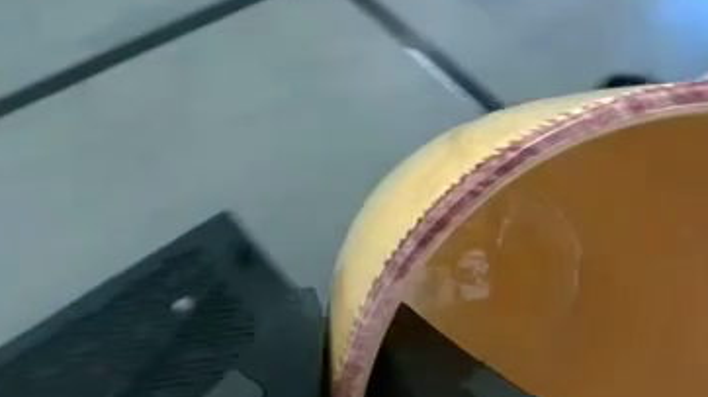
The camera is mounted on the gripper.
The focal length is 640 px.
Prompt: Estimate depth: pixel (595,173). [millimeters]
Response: 126 millimeters from the camera.

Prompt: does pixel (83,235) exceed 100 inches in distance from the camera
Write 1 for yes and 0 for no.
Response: 0

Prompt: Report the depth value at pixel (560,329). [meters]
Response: 0.140 meters or so.

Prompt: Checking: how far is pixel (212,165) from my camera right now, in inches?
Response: Depth: 64.3 inches.

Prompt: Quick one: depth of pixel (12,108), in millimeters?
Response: Roughly 1680 millimeters.

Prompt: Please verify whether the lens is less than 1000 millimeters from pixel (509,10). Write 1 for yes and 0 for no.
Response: 0

